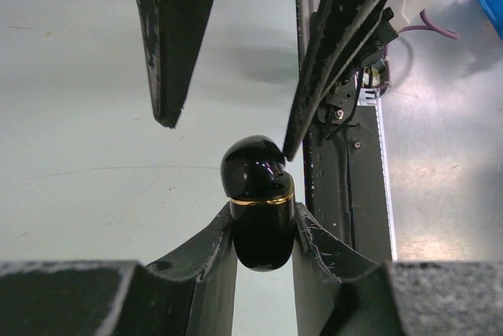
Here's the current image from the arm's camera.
> How far back from the lens is the black earbud at <256, 180>, in millimeters? Leave out the unit.
99
> Measure the width of the black earbud at <256, 180> from the image. Use millimeters. Leave out the unit.
22
